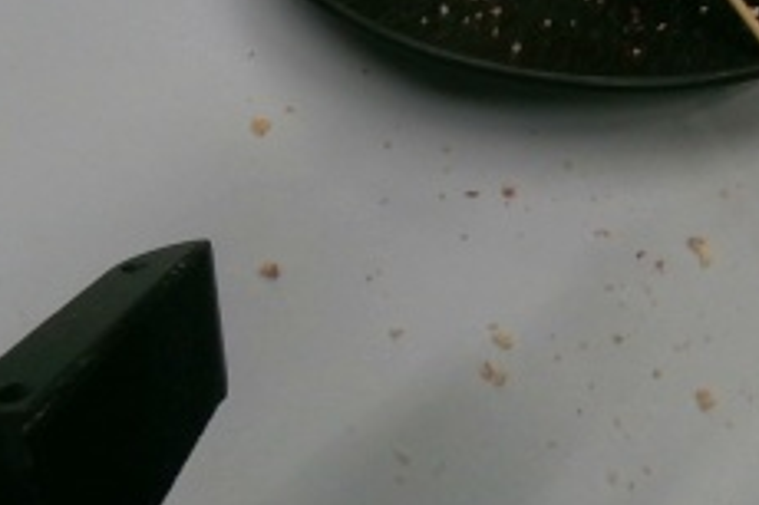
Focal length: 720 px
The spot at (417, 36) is 2cm above the table.
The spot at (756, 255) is 0cm above the table.
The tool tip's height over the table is 4cm.
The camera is 14cm above the table.
